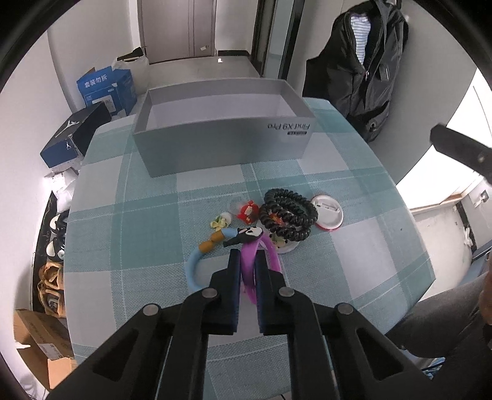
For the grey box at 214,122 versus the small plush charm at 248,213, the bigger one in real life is the grey box.
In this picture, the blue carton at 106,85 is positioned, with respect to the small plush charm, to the left.
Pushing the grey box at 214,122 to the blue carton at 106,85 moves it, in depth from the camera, farther
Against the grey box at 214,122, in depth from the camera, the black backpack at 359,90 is farther.
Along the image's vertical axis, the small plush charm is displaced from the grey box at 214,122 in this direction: down.
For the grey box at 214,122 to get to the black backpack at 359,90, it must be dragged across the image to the right.
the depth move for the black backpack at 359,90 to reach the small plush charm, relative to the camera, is closer
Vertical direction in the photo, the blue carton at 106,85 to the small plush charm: down.
